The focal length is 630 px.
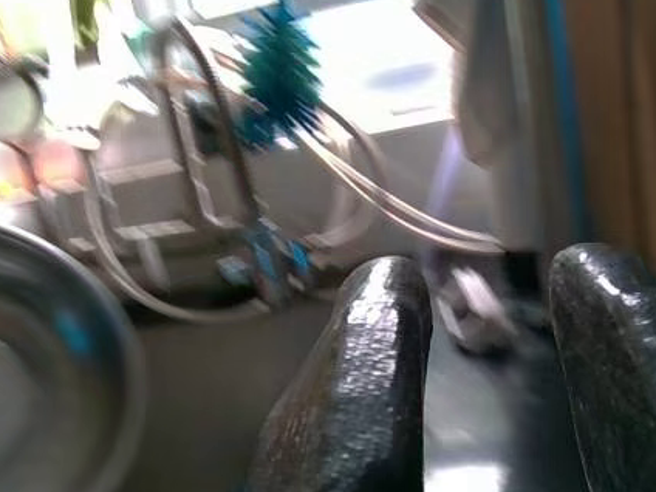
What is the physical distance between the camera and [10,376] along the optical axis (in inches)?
15.00

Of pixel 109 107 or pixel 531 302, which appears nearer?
pixel 531 302

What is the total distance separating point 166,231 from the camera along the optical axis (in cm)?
58.4

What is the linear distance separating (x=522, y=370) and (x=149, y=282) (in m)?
0.39

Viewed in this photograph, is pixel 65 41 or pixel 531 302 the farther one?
pixel 65 41

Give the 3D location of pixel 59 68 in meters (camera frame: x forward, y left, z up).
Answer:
(0.565, 0.232, 0.154)

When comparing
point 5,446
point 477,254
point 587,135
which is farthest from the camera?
point 477,254

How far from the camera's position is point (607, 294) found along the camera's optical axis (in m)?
0.07

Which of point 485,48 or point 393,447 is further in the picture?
point 485,48

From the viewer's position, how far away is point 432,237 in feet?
1.61

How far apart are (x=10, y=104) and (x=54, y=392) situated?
381 mm

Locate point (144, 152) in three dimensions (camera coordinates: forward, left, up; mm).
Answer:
(612, 174, 89)

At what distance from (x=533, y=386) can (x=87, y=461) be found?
261 millimetres

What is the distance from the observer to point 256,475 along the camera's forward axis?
6.1 cm

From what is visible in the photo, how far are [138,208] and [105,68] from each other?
135mm

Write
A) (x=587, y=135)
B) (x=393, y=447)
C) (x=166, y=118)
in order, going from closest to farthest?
(x=393, y=447) → (x=587, y=135) → (x=166, y=118)

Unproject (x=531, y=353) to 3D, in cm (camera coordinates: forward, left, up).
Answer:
(32.8, -11.2, -5.9)

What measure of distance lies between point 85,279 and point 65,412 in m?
0.08

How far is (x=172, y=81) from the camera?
22.04 inches

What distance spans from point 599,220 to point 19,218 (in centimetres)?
59.6

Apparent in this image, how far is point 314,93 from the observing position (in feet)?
1.30

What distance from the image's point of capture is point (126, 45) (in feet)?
1.85

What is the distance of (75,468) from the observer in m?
0.37
